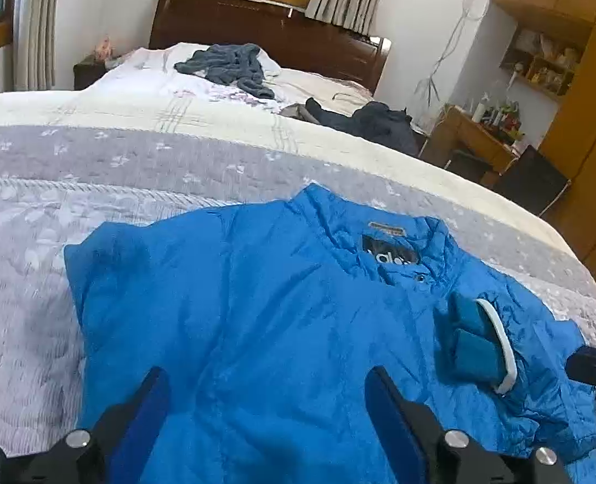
[request] Could you estimate how far the bright blue puffer jacket at (293, 313) is from the camera? (in metres)
[reply] I'd say 0.195 m.
[request] camera to the point at (310, 273) longer than camera to the point at (460, 200)? Answer yes or no.
[reply] No.
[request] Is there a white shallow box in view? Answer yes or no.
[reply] No.
[request] Which lies at the greater depth: the point at (320, 209) or the cluttered desk?
[reply] The cluttered desk is farther.
